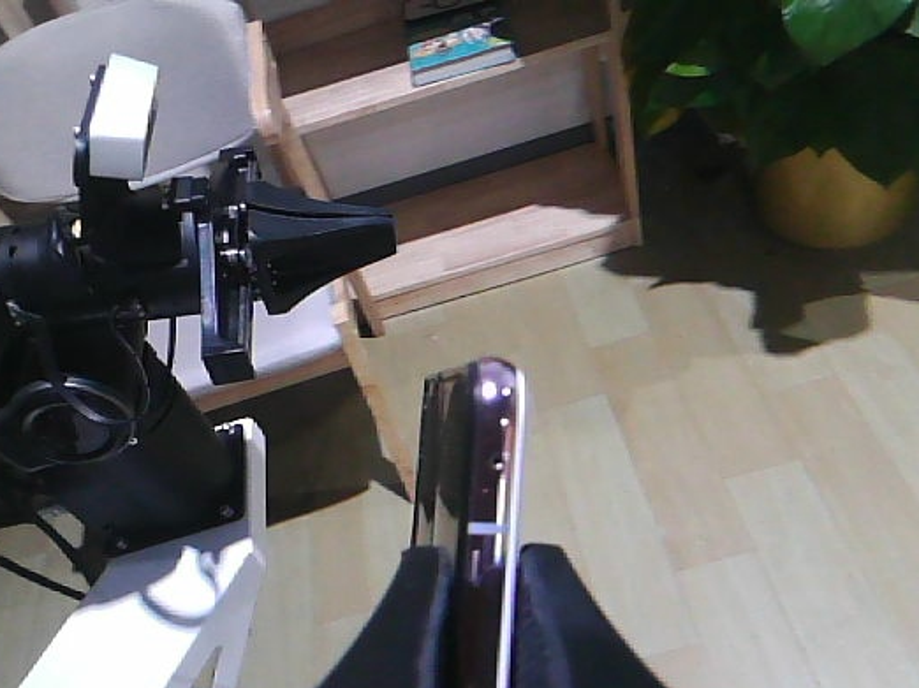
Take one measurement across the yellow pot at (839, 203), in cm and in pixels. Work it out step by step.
Actual span ≈ 28.0 cm
Edges: (755, 176), (901, 224)
Span in pixels = sqrt((901 - 755)^2 + (224 - 176)^2) = 154 px
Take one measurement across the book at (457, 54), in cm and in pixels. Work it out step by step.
Actual span ≈ 17.1 cm
Edges: (411, 68), (509, 39)
Span in pixels = sqrt((509 - 411)^2 + (68 - 39)^2) = 102 px
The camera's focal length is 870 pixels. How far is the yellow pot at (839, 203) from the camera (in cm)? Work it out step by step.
Distance = focal length * actual span / span in pixels = 870 * 28.0 / 154 = 158.2 cm
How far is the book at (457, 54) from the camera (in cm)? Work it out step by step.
Distance = focal length * actual span / span in pixels = 870 * 17.1 / 102 = 145.9 cm
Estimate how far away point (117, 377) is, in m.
0.446
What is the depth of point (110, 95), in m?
0.384
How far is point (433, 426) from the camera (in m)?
0.150
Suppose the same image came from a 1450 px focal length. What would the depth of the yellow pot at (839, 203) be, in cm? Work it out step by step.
Distance = focal length * actual span / span in pixels = 1450 * 28.0 / 154 = 263.6 cm
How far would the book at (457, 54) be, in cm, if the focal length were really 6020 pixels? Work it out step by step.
Distance = focal length * actual span / span in pixels = 6020 * 17.1 / 102 = 1009.2 cm
